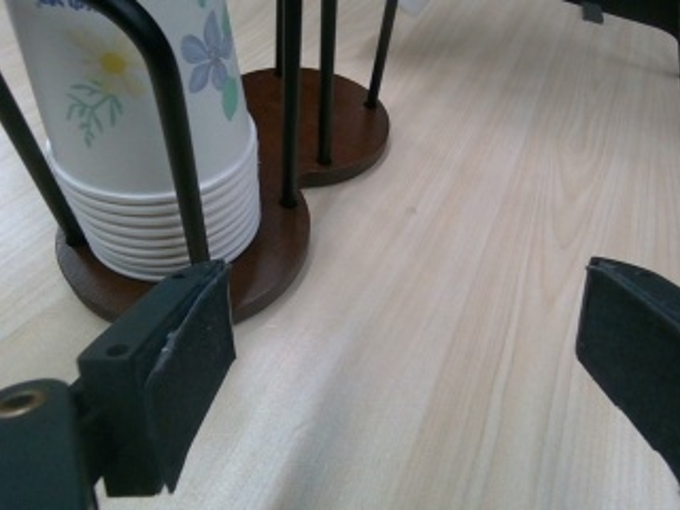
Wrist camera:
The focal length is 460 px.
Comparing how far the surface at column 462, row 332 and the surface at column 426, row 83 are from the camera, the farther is the surface at column 426, row 83.
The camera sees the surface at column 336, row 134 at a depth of 26.2 cm.
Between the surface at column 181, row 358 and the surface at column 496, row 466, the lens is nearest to the surface at column 181, row 358.
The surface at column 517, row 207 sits 25.3 cm from the camera.
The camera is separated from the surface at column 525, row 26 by 41.8 cm.
